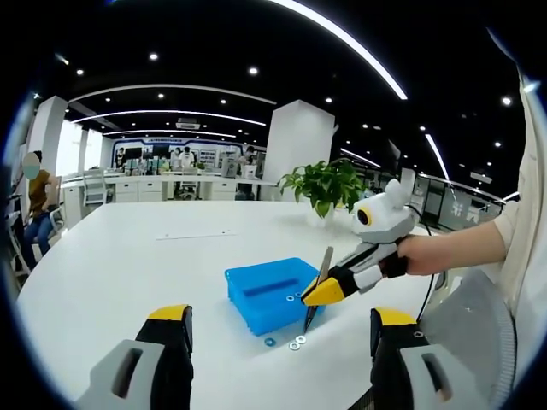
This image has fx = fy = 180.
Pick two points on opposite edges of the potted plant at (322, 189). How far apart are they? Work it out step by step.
Real size ≈ 24.9 cm
Edge pixels: (316, 164), (330, 217)
Size in the image = √((330 - 316)² + (217 - 164)²) = 55 px
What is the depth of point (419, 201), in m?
4.39
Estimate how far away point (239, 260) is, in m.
0.43
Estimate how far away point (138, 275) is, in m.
0.27
